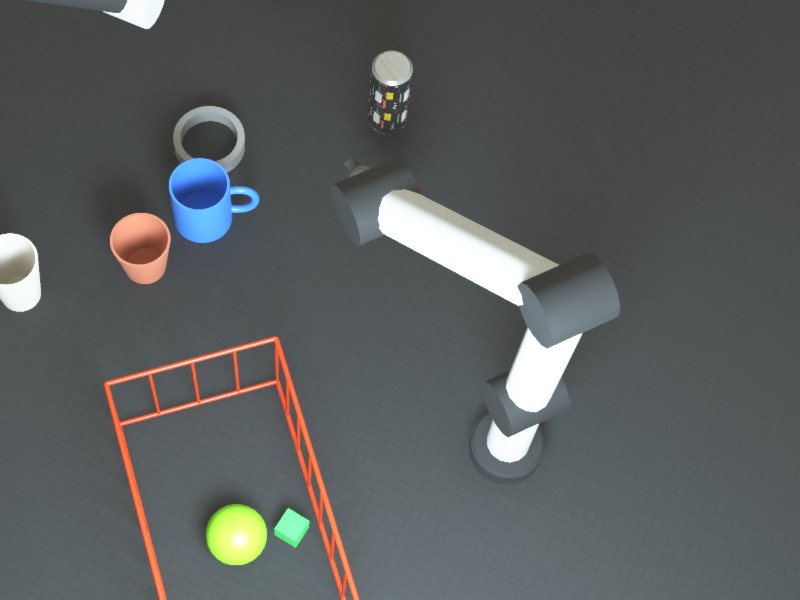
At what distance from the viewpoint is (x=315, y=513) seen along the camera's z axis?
1918 millimetres

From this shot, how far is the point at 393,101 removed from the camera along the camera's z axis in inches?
81.10

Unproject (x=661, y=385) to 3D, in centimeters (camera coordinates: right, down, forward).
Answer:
(33.5, 10.9, 201.9)

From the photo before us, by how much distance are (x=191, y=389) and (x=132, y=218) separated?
22.8cm

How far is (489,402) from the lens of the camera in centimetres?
179.9

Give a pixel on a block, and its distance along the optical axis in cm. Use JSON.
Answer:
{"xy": [291, 527], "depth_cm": 188.4}

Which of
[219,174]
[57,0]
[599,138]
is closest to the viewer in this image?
[57,0]

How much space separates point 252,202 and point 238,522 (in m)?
0.432

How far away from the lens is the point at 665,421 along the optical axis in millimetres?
2000

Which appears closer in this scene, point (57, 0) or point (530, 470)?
point (57, 0)

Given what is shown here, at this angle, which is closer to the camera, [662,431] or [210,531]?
[210,531]

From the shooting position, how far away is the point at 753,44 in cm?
223.8

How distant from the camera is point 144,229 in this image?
6.606ft

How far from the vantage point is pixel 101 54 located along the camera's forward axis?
2167 millimetres

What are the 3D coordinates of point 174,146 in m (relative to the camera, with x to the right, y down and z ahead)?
(-0.300, -0.204, 2.094)

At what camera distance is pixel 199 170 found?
6.671ft

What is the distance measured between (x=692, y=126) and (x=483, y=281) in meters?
0.727

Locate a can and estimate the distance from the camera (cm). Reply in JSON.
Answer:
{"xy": [389, 92], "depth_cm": 203.9}

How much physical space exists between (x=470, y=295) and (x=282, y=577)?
0.442 meters
